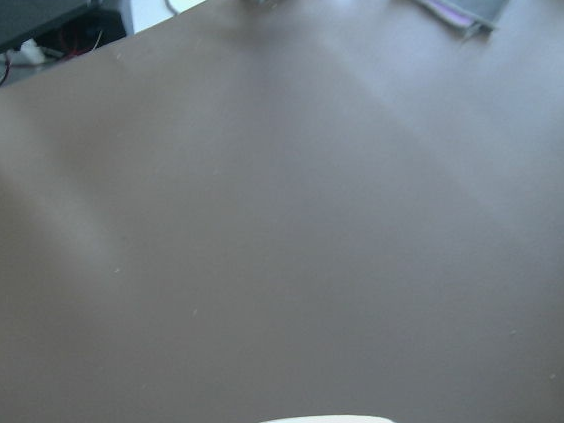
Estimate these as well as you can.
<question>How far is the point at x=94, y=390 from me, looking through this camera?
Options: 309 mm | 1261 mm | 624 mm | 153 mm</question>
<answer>309 mm</answer>
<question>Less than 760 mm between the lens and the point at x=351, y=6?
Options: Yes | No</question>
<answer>Yes</answer>
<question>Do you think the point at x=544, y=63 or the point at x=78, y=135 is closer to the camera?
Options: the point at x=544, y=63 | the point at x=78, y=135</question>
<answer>the point at x=78, y=135</answer>
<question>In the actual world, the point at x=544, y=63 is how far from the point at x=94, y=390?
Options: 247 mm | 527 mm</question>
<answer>527 mm</answer>
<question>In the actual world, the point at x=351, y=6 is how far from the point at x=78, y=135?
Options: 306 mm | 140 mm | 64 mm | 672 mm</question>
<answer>306 mm</answer>
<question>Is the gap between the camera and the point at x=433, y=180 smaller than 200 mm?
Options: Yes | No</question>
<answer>No</answer>
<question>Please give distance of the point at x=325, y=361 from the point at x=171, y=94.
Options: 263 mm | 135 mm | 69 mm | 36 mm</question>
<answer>263 mm</answer>
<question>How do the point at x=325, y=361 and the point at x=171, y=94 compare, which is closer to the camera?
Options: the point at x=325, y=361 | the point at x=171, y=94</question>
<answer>the point at x=325, y=361</answer>
